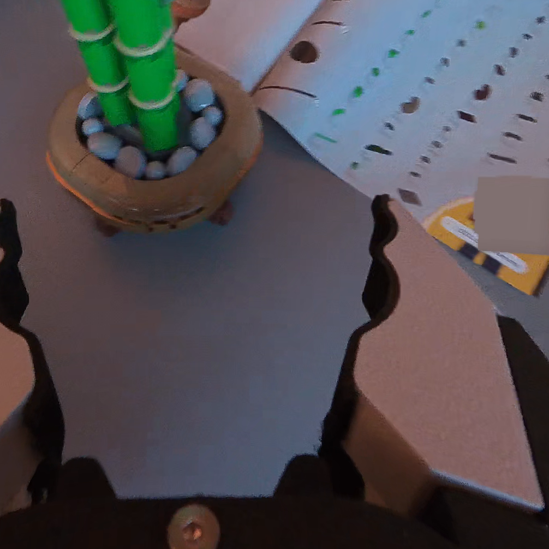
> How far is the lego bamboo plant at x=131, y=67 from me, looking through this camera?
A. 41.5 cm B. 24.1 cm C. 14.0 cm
C. 14.0 cm
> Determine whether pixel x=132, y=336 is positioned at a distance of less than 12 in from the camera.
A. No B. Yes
B. Yes
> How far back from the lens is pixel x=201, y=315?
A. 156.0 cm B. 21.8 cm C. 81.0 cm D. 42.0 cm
B. 21.8 cm
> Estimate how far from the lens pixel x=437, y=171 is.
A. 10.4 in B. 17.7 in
A. 10.4 in
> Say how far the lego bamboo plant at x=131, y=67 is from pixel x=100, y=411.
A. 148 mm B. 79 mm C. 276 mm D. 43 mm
A. 148 mm
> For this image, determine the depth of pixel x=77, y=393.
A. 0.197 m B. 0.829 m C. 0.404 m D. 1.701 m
A. 0.197 m
